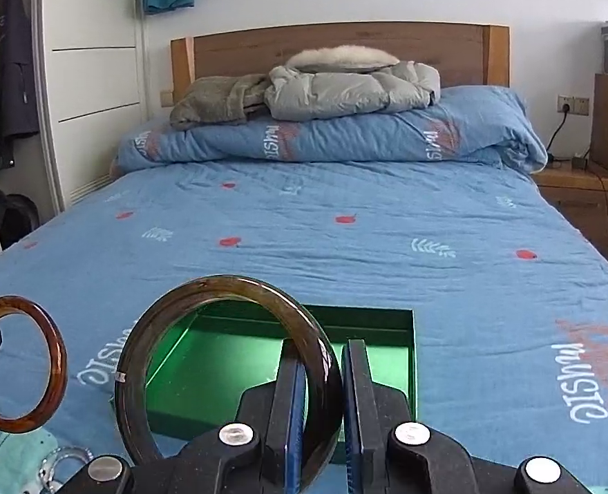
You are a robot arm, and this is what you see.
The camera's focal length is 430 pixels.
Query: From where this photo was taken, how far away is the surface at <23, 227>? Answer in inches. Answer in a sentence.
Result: The camera is separated from the surface at <23, 227> by 59.2 in.
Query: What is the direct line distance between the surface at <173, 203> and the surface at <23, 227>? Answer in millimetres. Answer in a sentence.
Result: The distance from the surface at <173, 203> to the surface at <23, 227> is 918 mm.
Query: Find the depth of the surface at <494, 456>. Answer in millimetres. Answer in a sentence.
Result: The surface at <494, 456> sits 331 mm from the camera.
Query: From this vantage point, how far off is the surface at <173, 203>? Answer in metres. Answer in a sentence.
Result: Relative to the camera, the surface at <173, 203> sits at a depth of 1.106 m.
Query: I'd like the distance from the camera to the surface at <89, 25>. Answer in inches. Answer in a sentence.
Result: From the lens, the surface at <89, 25> is about 60.7 in away.
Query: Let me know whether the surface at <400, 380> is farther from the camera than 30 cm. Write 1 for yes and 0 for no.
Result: 1
